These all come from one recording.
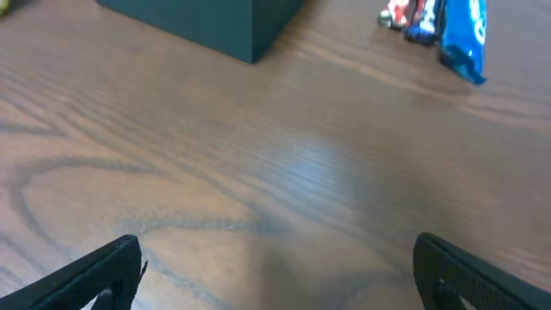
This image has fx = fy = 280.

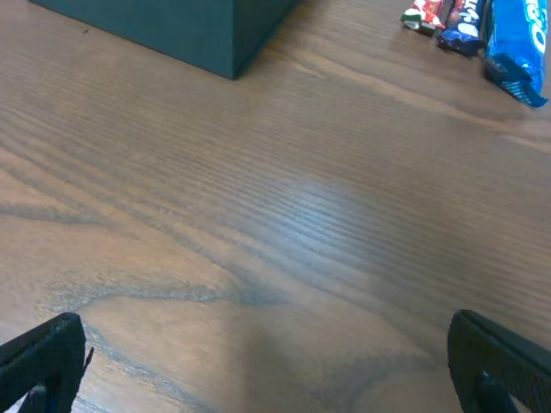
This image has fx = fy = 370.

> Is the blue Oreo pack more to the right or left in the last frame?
right
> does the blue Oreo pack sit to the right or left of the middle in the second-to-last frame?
right
